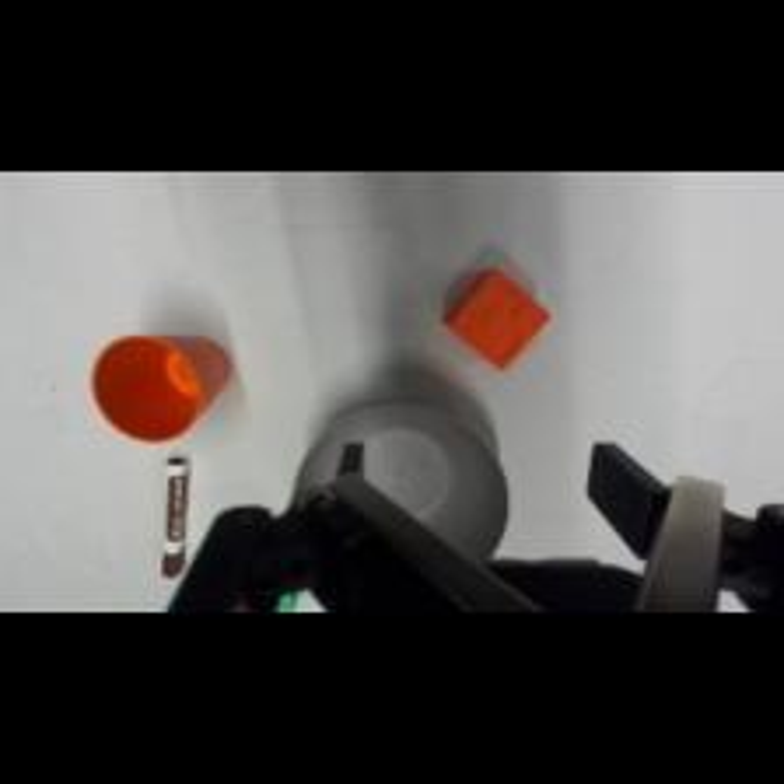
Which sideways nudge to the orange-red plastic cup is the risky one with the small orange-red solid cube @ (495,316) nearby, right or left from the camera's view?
right

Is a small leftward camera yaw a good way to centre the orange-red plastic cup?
yes

